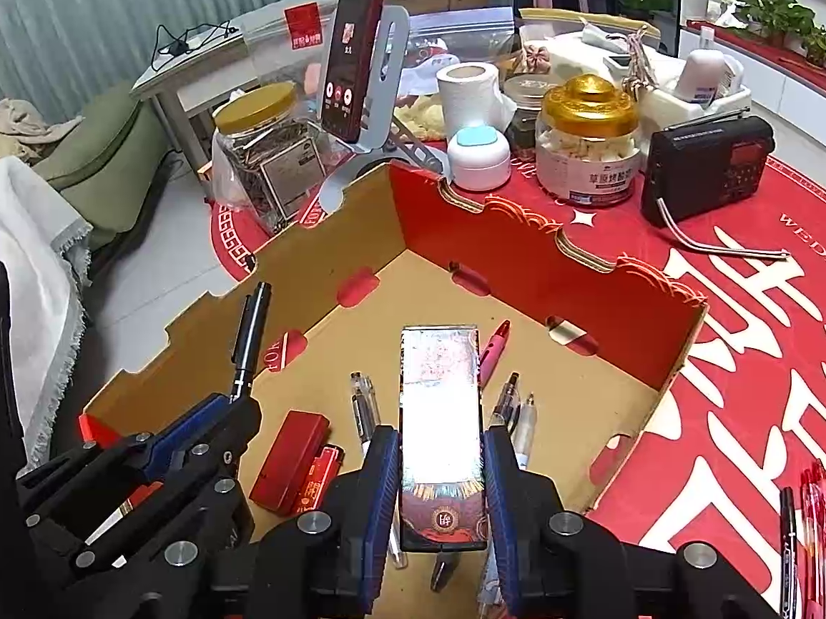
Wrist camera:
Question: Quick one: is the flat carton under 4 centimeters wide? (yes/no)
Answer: yes

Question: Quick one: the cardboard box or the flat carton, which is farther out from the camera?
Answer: cardboard box

